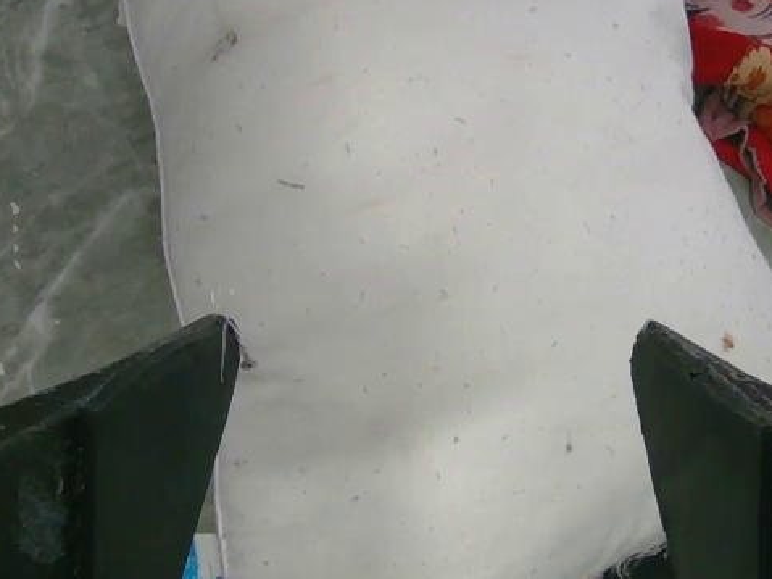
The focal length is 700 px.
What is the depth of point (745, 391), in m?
0.100
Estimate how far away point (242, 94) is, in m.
0.271
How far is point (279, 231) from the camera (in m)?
0.261
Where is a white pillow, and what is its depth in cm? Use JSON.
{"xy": [448, 195], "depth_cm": 26.1}
